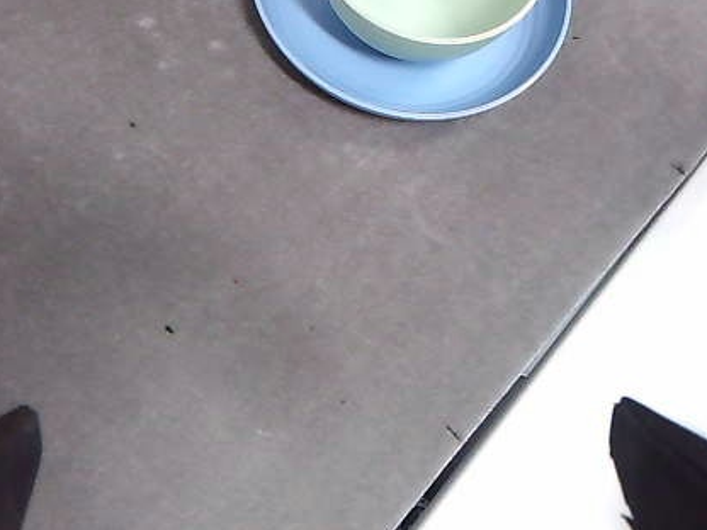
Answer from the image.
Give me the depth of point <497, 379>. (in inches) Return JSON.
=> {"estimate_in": 16.6}
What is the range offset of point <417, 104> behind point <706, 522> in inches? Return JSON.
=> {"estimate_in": 14.2}
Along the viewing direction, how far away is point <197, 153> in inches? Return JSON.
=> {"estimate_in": 17.2}
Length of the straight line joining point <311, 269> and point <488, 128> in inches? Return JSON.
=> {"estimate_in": 5.6}
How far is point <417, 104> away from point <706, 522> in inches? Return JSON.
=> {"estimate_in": 15.1}
